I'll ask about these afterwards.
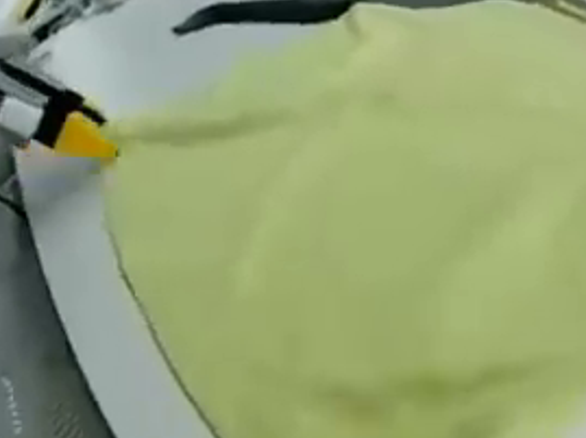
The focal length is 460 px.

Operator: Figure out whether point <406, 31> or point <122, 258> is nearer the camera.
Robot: Point <122, 258>
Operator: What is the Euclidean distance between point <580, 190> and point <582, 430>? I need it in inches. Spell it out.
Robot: Four inches
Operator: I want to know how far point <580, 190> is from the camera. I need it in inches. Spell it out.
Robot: Seven inches
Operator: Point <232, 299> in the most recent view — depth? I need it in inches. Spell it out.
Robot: Seven inches
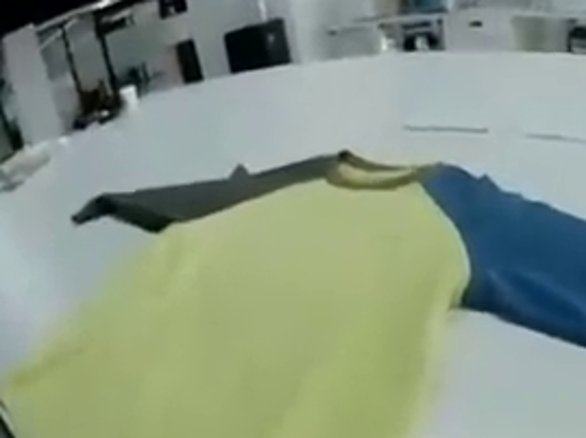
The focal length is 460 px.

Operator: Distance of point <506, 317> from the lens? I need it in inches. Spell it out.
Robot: Ten inches
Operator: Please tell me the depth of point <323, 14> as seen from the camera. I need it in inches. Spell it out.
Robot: One hundred twenty-two inches
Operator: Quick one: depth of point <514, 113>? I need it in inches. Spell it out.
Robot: Twenty-three inches
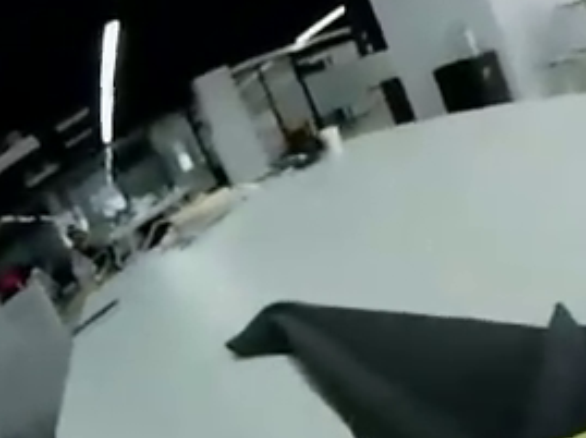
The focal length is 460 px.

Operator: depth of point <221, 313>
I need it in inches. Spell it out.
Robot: Twenty-three inches
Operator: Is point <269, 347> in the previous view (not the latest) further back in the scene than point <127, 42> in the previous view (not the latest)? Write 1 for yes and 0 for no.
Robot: 0
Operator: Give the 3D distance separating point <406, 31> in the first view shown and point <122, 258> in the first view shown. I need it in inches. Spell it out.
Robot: Eleven inches
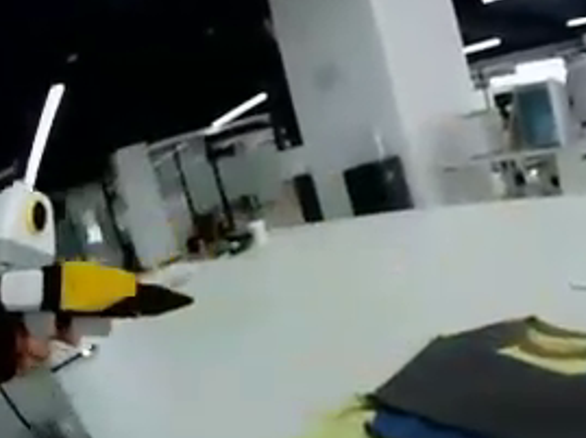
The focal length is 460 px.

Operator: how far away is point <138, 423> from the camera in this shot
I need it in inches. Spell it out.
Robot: Twenty-four inches
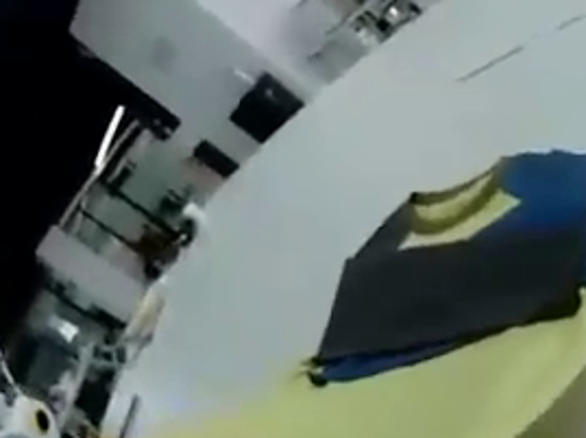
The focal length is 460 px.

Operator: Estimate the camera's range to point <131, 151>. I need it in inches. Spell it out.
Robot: Three hundred twenty-eight inches
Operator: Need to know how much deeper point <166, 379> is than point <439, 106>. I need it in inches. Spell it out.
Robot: Fourteen inches
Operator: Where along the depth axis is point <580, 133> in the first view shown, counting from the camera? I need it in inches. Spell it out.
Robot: Eight inches
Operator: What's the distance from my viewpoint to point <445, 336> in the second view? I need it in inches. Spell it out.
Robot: Ten inches
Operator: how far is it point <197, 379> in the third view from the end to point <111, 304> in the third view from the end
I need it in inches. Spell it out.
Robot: Twenty-seven inches
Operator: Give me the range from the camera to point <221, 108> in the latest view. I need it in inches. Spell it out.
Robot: One hundred forty inches
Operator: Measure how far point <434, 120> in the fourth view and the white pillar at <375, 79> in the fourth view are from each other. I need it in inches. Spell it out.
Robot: Twenty-one inches
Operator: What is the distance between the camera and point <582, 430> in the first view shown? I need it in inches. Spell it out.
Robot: Four inches
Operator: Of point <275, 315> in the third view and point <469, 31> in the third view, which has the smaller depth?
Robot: Point <275, 315> in the third view
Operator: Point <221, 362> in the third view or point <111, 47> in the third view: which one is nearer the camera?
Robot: Point <221, 362> in the third view
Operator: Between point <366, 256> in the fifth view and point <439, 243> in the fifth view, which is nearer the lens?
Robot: Point <439, 243> in the fifth view
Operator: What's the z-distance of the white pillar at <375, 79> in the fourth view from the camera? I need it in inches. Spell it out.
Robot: One hundred twenty-four inches
